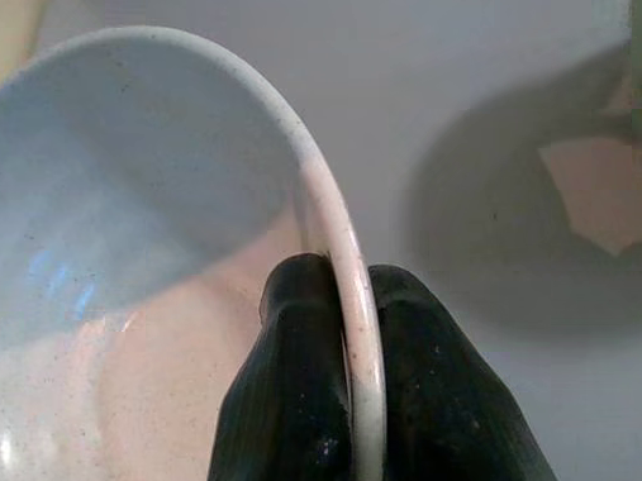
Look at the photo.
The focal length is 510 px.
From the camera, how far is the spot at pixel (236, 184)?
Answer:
12 cm
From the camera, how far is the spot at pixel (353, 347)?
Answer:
7 cm
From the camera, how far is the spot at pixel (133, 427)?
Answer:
15 cm
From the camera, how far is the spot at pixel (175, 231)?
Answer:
15 cm
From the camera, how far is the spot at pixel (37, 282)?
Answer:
15 cm
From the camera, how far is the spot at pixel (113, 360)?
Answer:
15 cm
